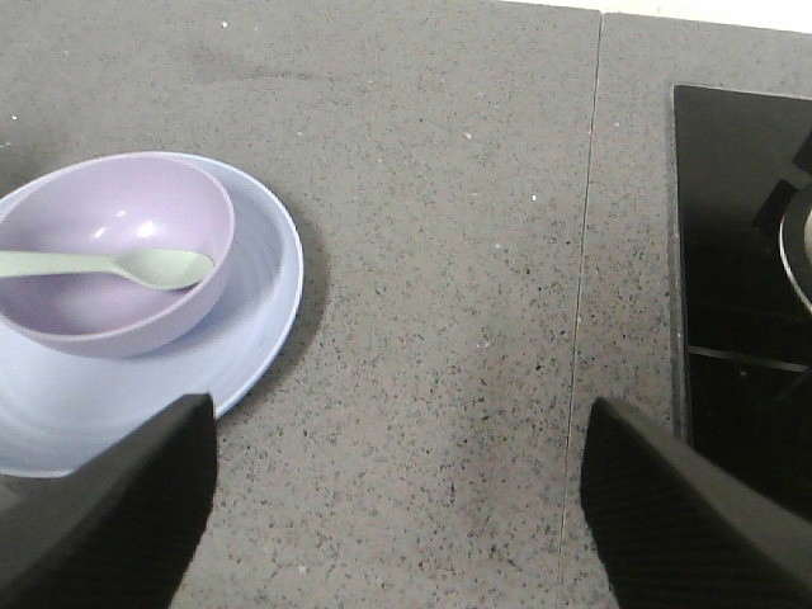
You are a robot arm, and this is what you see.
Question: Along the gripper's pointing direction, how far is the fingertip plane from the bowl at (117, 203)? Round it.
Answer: Roughly 12 inches.

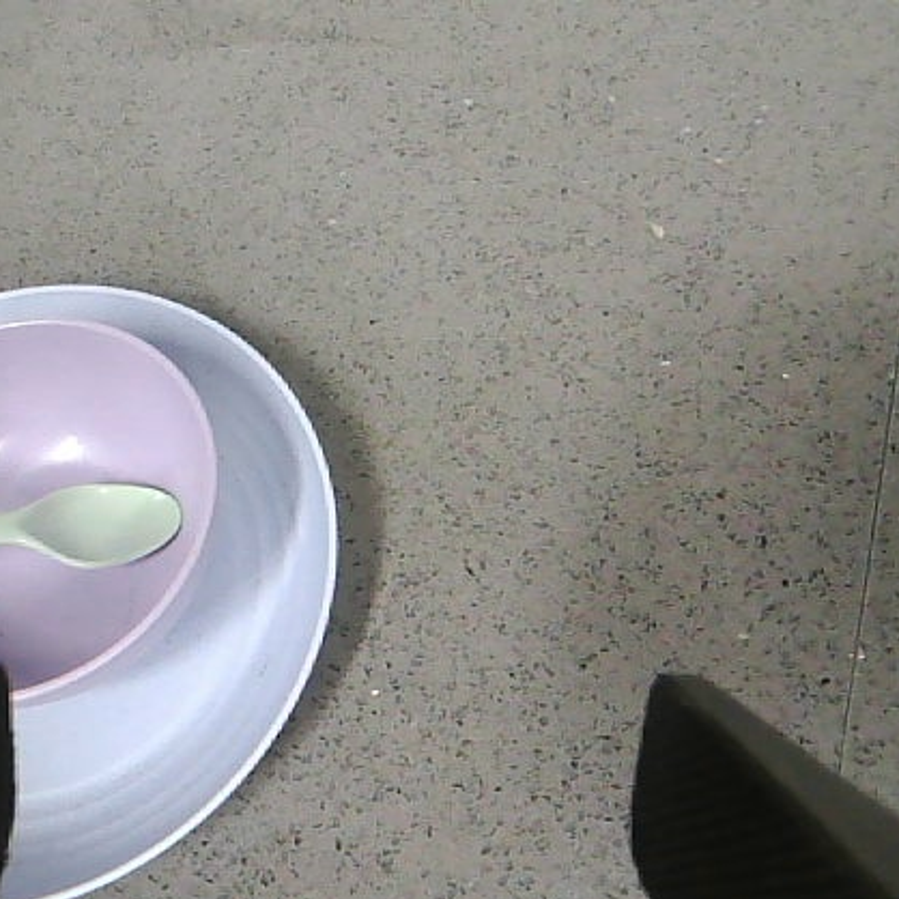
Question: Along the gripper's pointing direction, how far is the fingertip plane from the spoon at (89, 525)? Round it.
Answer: Roughly 10 inches.

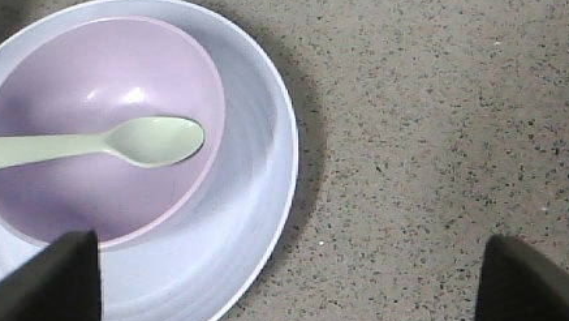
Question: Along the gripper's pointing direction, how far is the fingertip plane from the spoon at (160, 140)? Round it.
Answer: Roughly 10 inches.

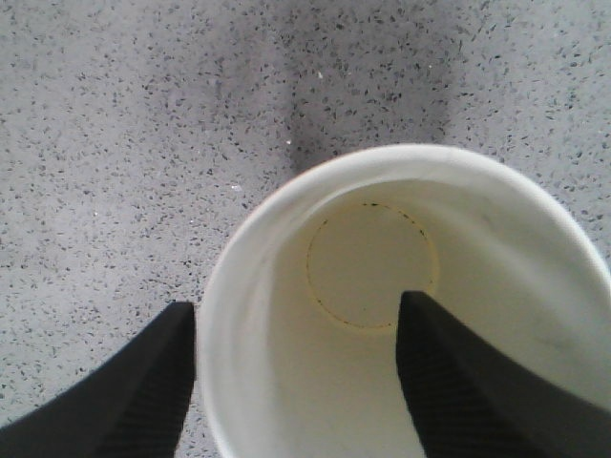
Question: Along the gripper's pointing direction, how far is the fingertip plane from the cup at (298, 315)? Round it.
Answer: Roughly 3 inches.

